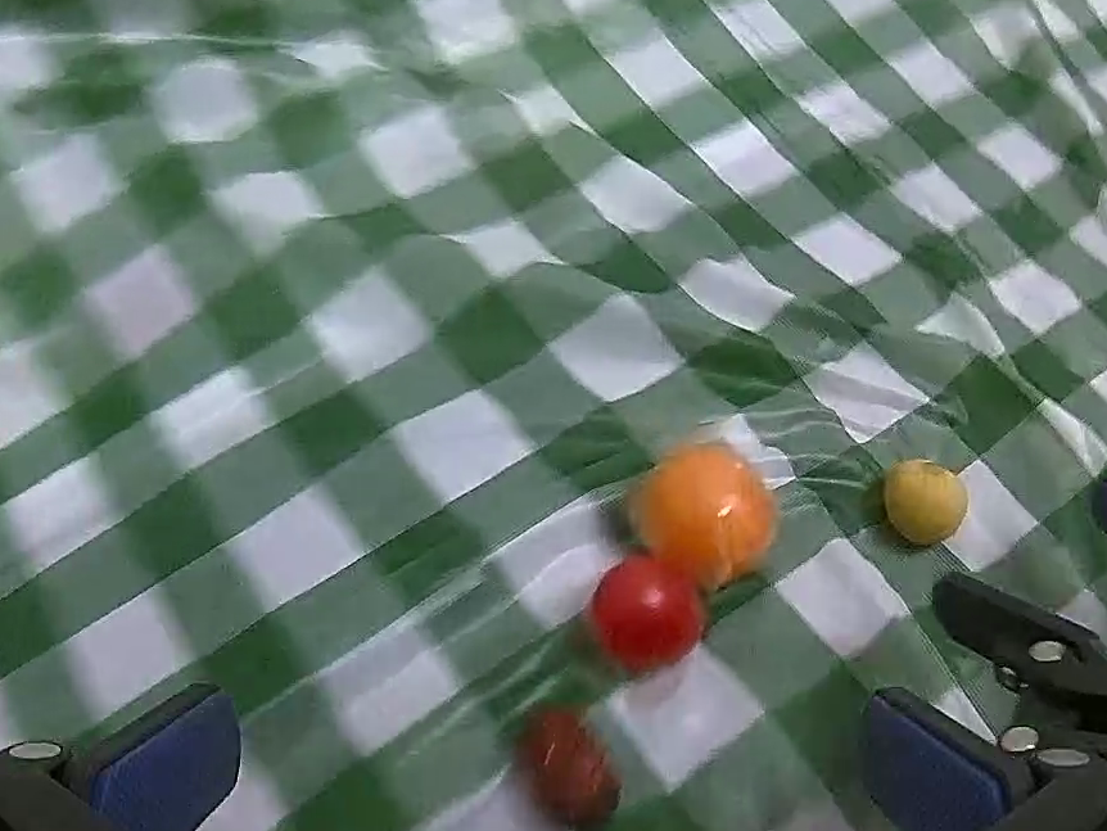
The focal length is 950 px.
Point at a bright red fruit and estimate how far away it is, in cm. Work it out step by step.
Location: (649, 613)
Opposite edges: (603, 575), (685, 657)
Size in the image = sqrt((685 - 603)**2 + (657 - 575)**2) = 116 px
Physical size ~ 3.1 cm
Distance = focal length * physical size / size in the image = 950 * 3.1 / 116 = 25.4 cm
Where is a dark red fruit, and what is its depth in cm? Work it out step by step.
Location: (569, 766)
Opposite edges: (536, 708), (596, 827)
Size in the image = sqrt((596 - 536)**2 + (827 - 708)**2) = 133 px
Physical size ~ 3.4 cm
Distance = focal length * physical size / size in the image = 950 * 3.4 / 133 = 24.3 cm
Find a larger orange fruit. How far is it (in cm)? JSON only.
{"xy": [704, 511], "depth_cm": 25.2}
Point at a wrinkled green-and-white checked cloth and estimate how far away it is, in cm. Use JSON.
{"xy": [325, 118], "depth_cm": 33.9}
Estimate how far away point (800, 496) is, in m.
0.28
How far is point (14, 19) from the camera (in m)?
0.29
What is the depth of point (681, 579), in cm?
24.9
